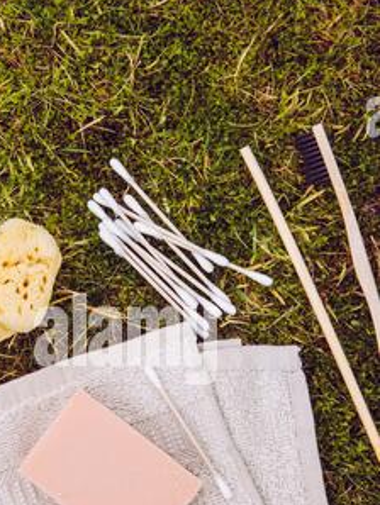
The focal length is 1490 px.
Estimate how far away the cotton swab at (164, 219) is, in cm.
75.9
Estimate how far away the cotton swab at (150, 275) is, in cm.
75.7
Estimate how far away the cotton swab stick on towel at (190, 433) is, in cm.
74.0
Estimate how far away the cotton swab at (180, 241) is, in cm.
75.6
